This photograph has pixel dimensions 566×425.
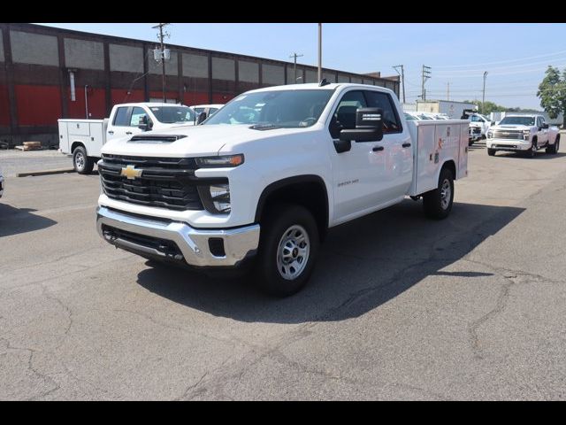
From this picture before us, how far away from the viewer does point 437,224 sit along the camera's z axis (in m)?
7.78

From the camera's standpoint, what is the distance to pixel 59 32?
37.1 metres

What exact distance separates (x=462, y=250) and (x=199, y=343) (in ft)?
12.9

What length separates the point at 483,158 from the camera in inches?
816

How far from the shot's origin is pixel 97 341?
3760 millimetres

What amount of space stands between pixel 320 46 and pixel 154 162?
95.7 ft

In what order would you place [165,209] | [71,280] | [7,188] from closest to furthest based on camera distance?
[165,209]
[71,280]
[7,188]

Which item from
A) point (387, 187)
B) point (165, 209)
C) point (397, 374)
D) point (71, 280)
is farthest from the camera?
point (387, 187)

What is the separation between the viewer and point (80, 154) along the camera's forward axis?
599 inches

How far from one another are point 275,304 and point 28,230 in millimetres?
4895

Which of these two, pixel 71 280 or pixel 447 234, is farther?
pixel 447 234

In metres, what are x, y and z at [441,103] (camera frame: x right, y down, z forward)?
(13.80, -9.50, 42.31)

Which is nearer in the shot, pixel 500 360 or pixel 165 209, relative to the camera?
pixel 500 360

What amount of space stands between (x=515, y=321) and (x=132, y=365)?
3086 millimetres

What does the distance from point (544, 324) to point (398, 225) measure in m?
3.77

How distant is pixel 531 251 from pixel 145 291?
15.8 feet

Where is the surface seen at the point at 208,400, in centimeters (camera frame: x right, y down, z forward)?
(-46, 115, 297)

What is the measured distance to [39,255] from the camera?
240 inches

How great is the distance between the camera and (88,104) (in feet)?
129

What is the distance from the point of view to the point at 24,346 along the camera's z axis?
12.1 ft

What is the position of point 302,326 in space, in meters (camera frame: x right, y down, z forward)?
(0.16, 0.94, 4.02)

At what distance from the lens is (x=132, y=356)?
11.6 ft

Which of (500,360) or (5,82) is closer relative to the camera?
(500,360)
